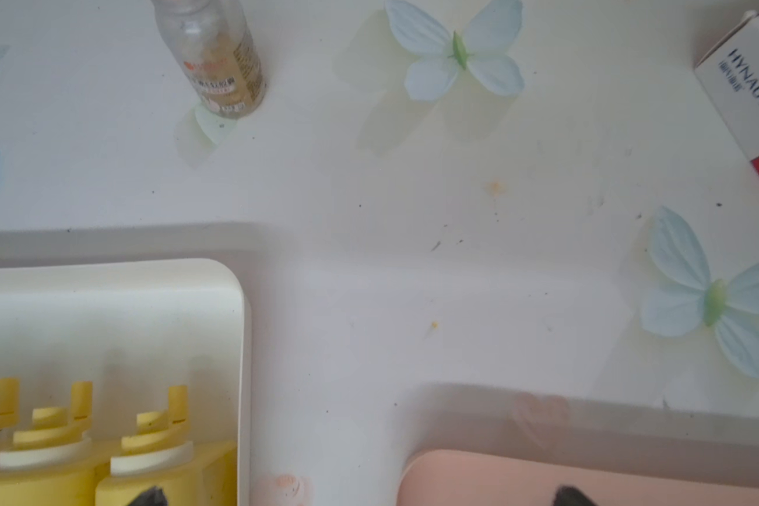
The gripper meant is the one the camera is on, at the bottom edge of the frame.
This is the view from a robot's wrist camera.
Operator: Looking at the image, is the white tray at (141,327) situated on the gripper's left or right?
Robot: left
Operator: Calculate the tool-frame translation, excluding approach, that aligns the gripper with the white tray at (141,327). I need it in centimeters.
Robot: left by 14.7, then down by 5.6
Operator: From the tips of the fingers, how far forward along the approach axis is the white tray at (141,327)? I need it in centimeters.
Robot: 15.7
